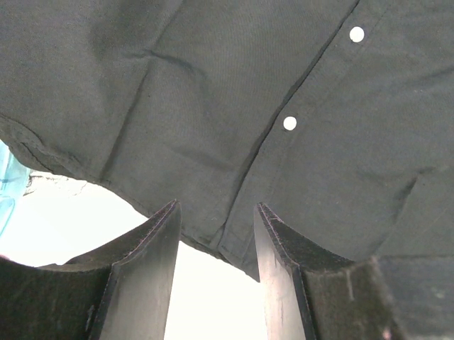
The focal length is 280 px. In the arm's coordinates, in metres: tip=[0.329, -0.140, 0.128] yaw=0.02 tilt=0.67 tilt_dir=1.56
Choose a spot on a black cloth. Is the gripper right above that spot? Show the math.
Black cloth: at (154, 100)
Going straight down, the gripper lands at: (219, 170)
Offset right in the image ~ -0.053 m
Offset up in the image ~ 0.062 m
Image right, in the arm's axes = (cos(yaw), sin(yaw)) = (cos(0.02), sin(0.02)) = (1.000, 0.020)
Image up, in the arm's axes = (-sin(yaw), cos(yaw)) = (-0.020, 1.000)
Move = offset right * image right + offset up * image up = -0.053 * (1.000, 0.020) + 0.062 * (-0.020, 1.000) = (-0.054, 0.061) m
New position = tip + move = (0.329, -0.140) + (-0.054, 0.061) = (0.275, -0.079) m
Distance to move = sqrt((-0.054)**2 + 0.061**2) = 0.081 m
Lined up (within 0.02 m)? 0.081 >= 0.02, so no
